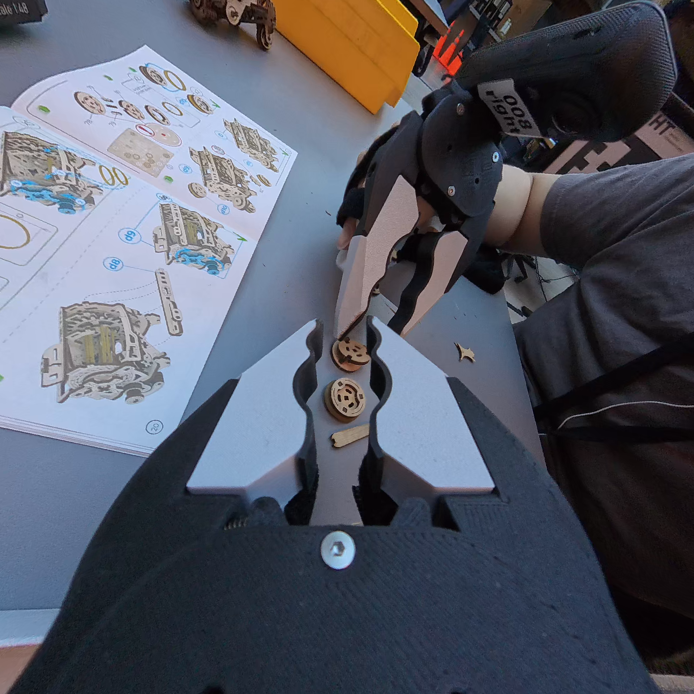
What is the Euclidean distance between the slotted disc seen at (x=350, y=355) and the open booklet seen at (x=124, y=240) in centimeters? 14.5 cm.
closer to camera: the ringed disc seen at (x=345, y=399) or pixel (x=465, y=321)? The ringed disc seen at (x=345, y=399).
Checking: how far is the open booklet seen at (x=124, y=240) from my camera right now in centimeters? 15.7 cm.
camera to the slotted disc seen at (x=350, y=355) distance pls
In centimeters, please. 20.0 cm.
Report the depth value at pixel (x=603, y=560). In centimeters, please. 27.9 cm.
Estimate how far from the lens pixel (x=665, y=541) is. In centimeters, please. 23.7 cm.
